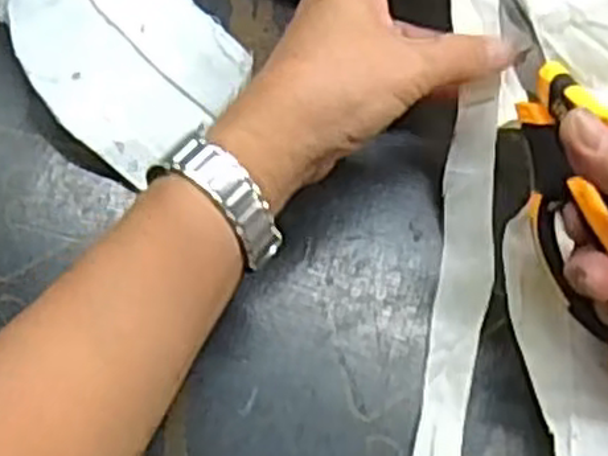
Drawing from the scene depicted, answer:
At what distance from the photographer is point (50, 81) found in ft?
1.29

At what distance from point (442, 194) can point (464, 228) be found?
0.061 feet

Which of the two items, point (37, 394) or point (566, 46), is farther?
point (566, 46)

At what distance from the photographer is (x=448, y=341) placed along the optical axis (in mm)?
397

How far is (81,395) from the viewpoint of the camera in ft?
0.95

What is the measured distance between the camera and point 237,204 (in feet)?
1.06

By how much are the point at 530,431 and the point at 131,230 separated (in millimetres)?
193

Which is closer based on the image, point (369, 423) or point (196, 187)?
point (196, 187)

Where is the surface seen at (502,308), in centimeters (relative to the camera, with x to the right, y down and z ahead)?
(8.5, 3.4, 40.8)

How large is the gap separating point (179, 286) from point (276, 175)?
0.183ft

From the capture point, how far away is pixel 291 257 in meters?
0.41

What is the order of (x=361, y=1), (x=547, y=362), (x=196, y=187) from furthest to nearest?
(x=547, y=362) → (x=361, y=1) → (x=196, y=187)

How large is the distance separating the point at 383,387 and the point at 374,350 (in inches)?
0.64

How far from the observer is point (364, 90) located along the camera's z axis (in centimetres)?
33.5

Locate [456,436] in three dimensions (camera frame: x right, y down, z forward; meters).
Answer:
(0.060, 0.084, 0.381)

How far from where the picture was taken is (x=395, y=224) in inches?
16.45

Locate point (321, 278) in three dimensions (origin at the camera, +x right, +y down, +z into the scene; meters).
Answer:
(0.007, 0.022, 0.404)

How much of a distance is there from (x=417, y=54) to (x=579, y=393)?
0.15 m

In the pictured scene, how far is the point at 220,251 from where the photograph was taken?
0.32 metres

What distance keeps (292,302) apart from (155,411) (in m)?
0.10

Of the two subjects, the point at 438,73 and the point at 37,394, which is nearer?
the point at 37,394

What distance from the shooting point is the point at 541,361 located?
1.282 ft

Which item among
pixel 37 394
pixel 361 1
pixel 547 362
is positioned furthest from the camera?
pixel 547 362
